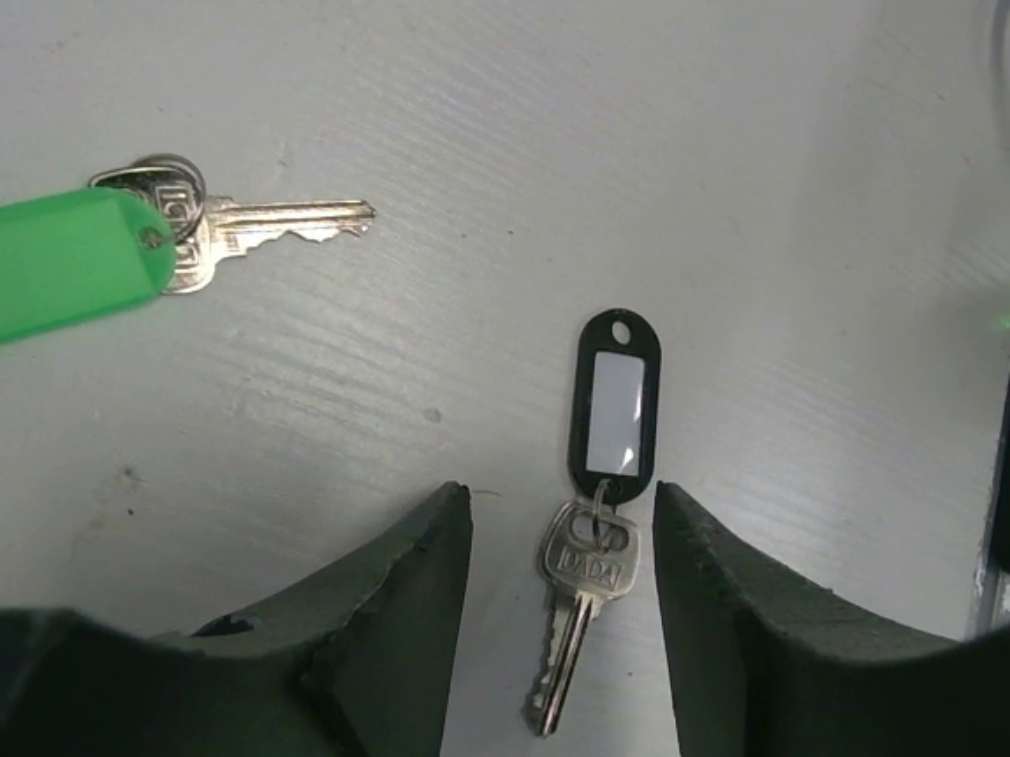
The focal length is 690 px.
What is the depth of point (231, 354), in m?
0.14
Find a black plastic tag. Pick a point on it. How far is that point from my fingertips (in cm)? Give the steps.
Where the fingertips would meet: pixel (564, 495), depth ≈ 14.9 cm
Black plastic tag: pixel (611, 449), depth ≈ 16.8 cm
Ahead = object depth - fingertip depth = 16.8 - 14.9 = 1.9 cm
Right of the fingertips ≈ 1.1 cm
Down from the fingertips ≈ -0.9 cm
Straight-line distance = sqrt(ahead^2 + right^2 + down^2) = sqrt(1.9^2 + 1.1^2 + (-0.9)^2) = 2.4 cm
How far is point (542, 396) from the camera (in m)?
0.16
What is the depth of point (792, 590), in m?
0.09
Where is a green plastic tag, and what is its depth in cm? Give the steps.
Location: (83, 256)
Edge pixels: (66, 194), (92, 316)
Size in the image = sqrt((92 - 66)^2 + (316 - 194)^2) = 125 px
True size ≈ 2.2 cm
Depth = focal length * true size / size in the image = 690 * 2.2 / 125 = 12.1 cm
